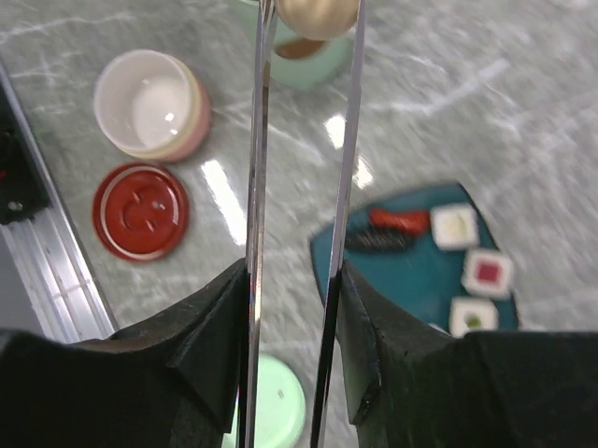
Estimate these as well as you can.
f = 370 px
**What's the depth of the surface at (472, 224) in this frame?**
353 millimeters from the camera.

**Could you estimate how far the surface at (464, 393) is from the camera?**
35 millimeters from the camera.

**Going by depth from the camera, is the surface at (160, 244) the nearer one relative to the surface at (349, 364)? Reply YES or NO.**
NO

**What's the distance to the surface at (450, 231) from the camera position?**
Somewhere near 359 millimeters.

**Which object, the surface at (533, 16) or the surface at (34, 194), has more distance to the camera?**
Probably the surface at (34, 194).

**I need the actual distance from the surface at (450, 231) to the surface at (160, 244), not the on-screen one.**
Approximately 320 millimeters.

